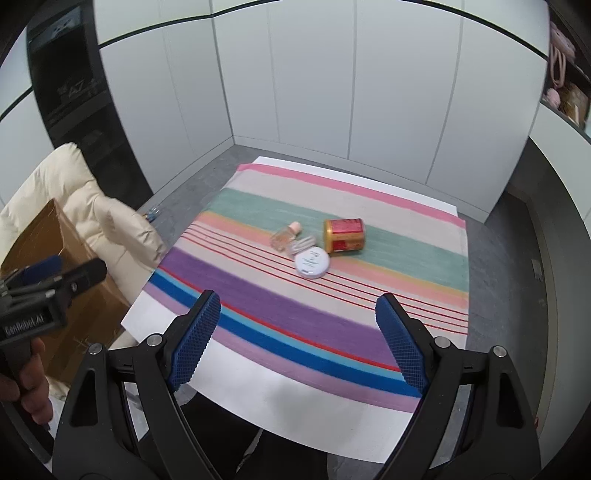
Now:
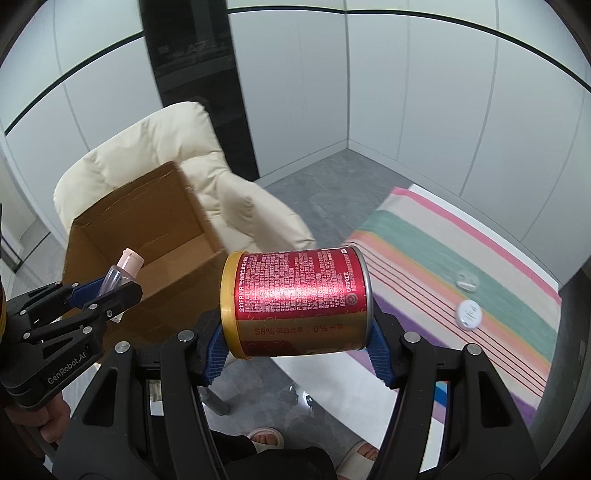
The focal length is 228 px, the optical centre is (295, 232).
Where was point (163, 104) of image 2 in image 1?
[56, 149]
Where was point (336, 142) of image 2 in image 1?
[221, 141]
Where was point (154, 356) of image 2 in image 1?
on the gripper
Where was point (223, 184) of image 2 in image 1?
[96, 207]
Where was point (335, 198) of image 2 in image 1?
hidden
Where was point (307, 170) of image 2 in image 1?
[197, 175]
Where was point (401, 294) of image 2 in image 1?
[232, 258]
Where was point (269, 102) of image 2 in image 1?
[146, 121]
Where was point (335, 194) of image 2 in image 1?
hidden
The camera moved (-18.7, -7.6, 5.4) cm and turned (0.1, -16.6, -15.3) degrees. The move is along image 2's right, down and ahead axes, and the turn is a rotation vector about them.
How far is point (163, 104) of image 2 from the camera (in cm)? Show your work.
In image 1: (56, 149)
Lens distortion: too large to triangulate
Estimated depth ~ 72.2 cm
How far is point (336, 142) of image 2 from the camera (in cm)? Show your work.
In image 1: (221, 141)
Lens distortion: too large to triangulate
Estimated depth ~ 151.2 cm
